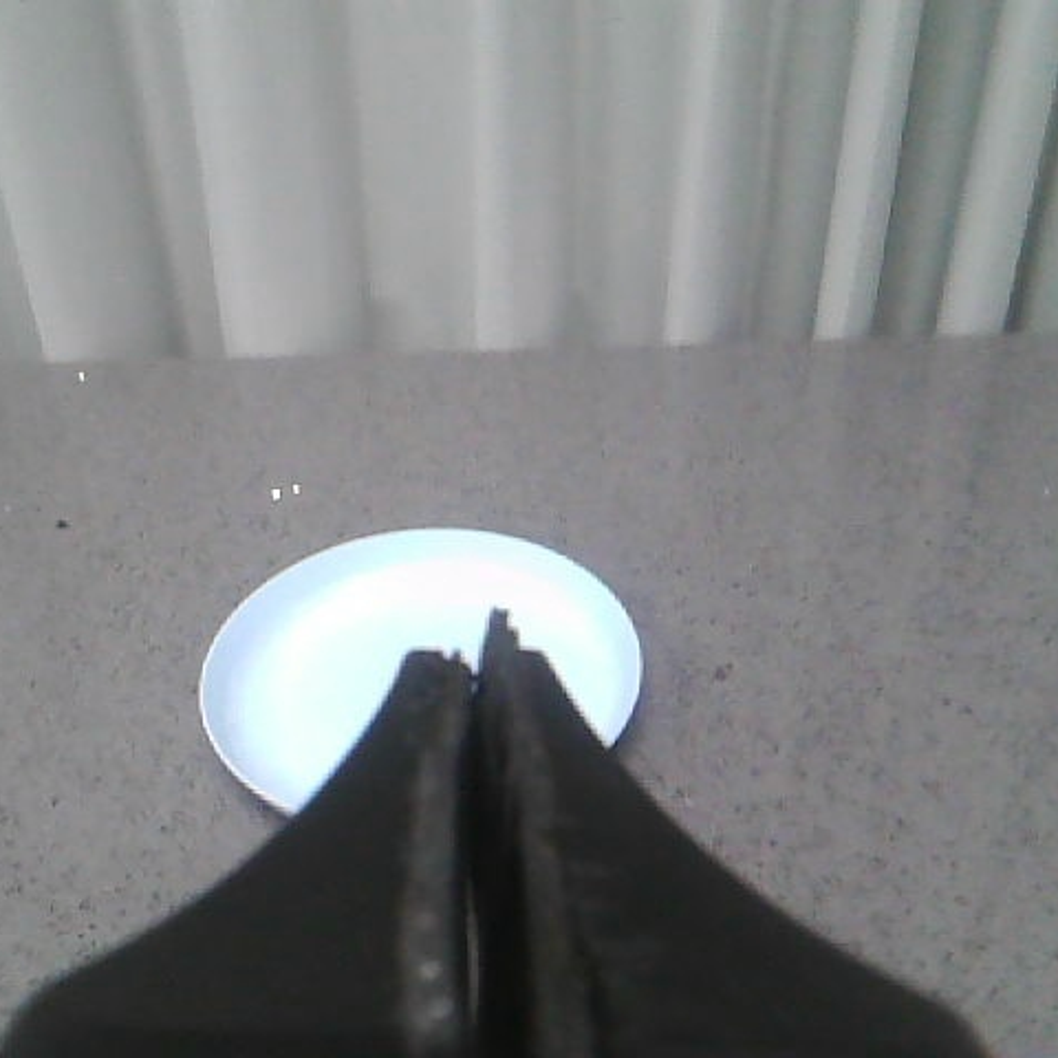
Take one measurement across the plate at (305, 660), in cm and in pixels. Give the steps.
True size ≈ 18.2 cm
Edge pixels: (201, 700), (624, 612)
Size in the image = √((624 - 201)² + (700 - 612)²) = 432 px
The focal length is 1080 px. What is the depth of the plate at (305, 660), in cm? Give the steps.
Depth = focal length · true size / size in the image = 1080 · 18.2 / 432 = 45.5 cm
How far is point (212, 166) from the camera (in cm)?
68.2
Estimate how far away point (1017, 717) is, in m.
0.434
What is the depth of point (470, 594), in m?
0.513
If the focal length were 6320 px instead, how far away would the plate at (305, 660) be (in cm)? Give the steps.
Depth = focal length · true size / size in the image = 6320 · 18.2 / 432 = 266.3 cm
